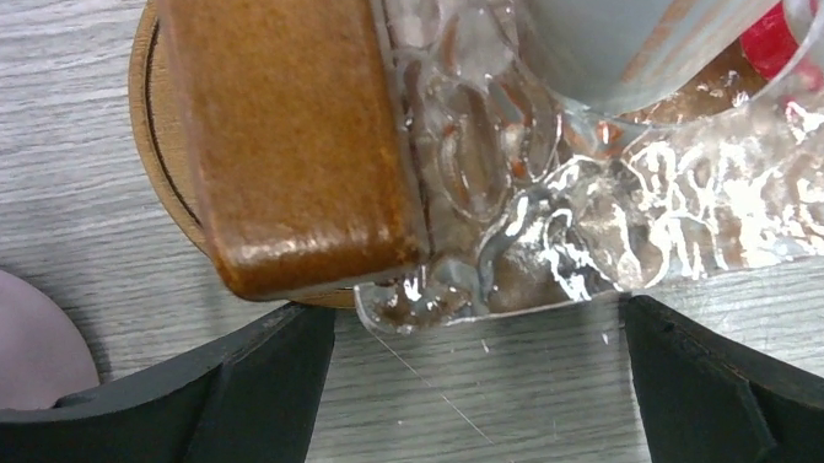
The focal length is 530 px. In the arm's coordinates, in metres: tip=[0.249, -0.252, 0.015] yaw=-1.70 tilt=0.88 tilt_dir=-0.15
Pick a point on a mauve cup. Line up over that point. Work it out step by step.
Mauve cup: at (28, 357)
Where the gripper would land: (476, 307)
Gap right in the image ~ -0.111 m
Gap up in the image ~ -0.010 m
Image right, in the arm's axes = (cos(yaw), sin(yaw)) = (cos(-1.70), sin(-1.70)) = (-0.129, -0.992)
Image up, in the arm's axes = (-sin(yaw), cos(yaw)) = (0.992, -0.129)
Move = gap right * image right + gap up * image up = -0.111 * (-0.129, -0.992) + (-0.010) * (0.992, -0.129) = (0.004, 0.111) m
Goal = tip + move = (0.249, -0.252) + (0.004, 0.111) = (0.253, -0.141) m
Distance to move = sqrt(0.004**2 + 0.111**2) = 0.111 m
Lined up already (within 0.02 m)? 0.111 >= 0.02, so no
